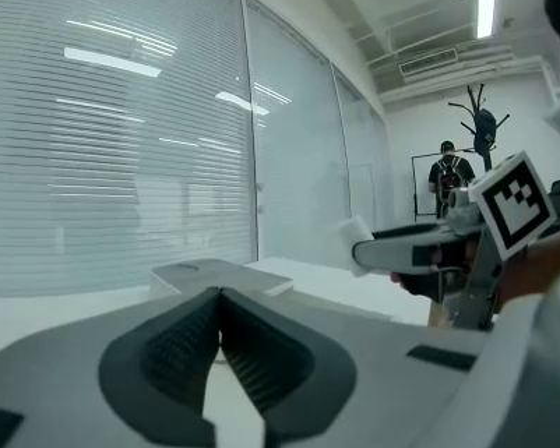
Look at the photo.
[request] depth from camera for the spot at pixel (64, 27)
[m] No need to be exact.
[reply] 0.22 m.
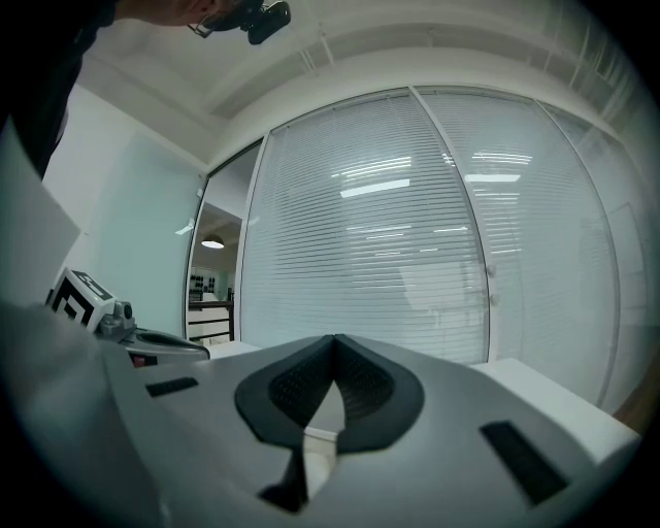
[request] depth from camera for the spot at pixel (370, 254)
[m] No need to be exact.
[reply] 0.55 m.
